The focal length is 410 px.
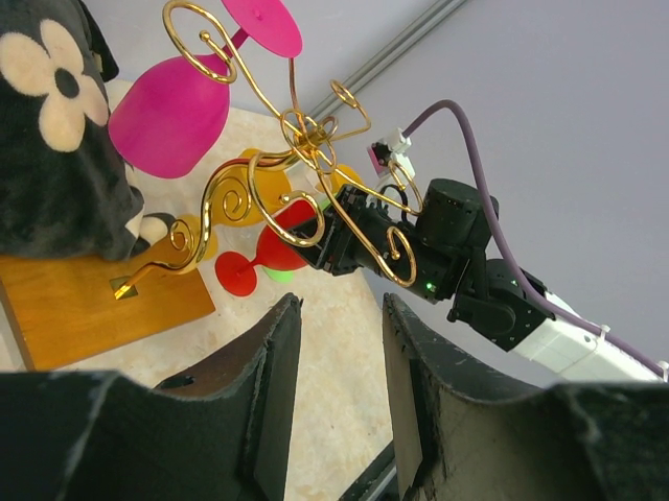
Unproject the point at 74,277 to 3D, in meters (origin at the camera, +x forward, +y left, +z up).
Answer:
(0.424, 0.278, -0.027)

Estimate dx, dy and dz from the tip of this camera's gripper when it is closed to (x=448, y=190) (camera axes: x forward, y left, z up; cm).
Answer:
(21.9, -9.8, 7.4)

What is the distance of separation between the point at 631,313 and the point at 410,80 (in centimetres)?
60.4

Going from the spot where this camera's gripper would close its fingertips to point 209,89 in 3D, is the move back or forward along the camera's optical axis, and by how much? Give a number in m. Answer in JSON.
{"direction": "forward", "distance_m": 0.160}

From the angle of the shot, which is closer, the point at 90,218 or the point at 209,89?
the point at 209,89

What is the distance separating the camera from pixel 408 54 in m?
0.852

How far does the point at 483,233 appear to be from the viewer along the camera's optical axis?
1.206ft

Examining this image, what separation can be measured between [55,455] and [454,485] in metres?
0.056

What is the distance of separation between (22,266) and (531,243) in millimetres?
758

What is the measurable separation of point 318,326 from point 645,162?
59.8 cm

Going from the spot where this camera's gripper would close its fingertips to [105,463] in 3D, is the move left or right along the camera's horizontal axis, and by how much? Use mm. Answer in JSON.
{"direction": "left", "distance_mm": 21}

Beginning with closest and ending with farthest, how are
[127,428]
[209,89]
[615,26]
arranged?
1. [127,428]
2. [209,89]
3. [615,26]

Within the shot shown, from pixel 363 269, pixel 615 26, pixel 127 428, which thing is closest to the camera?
pixel 127 428

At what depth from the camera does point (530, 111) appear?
0.736 m

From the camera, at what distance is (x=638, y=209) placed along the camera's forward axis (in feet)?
2.162

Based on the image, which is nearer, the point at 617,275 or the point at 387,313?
the point at 387,313

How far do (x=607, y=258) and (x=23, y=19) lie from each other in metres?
0.818

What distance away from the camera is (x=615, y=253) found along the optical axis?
0.684 metres

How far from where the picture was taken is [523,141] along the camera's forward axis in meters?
0.748

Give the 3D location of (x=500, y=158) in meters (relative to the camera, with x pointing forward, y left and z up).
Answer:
(0.773, -0.305, 0.177)

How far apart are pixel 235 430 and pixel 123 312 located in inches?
17.63

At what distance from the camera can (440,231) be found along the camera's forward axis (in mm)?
372

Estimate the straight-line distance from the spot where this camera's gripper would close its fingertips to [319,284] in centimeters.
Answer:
61.8

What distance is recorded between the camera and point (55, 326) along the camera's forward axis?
39.2 cm

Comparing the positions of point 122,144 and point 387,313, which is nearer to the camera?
point 387,313

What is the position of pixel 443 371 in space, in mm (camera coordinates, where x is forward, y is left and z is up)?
(79, -20, -23)

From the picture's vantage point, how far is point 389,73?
2.888ft
